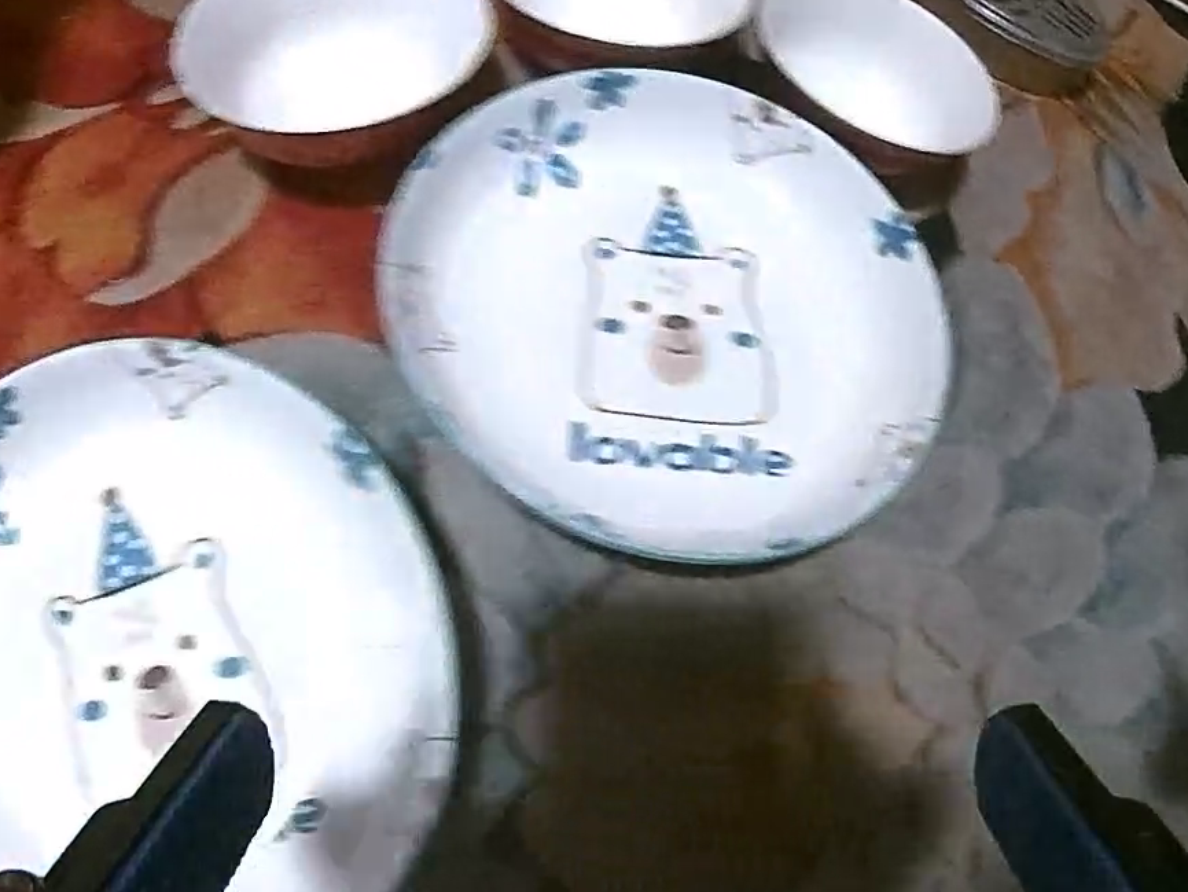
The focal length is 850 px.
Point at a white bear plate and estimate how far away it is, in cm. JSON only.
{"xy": [654, 301], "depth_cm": 28.8}
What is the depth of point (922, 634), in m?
0.271
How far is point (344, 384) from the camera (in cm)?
26.1
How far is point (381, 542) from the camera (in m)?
0.215
